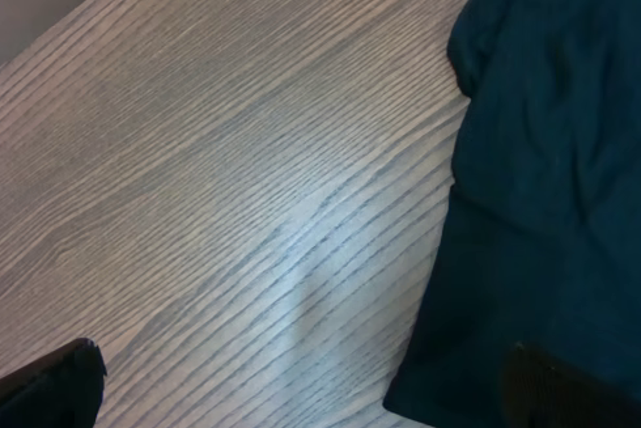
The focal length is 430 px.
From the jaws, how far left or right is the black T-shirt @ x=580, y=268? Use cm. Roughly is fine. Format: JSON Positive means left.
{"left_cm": -17}
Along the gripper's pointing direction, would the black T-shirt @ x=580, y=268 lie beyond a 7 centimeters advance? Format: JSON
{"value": true}
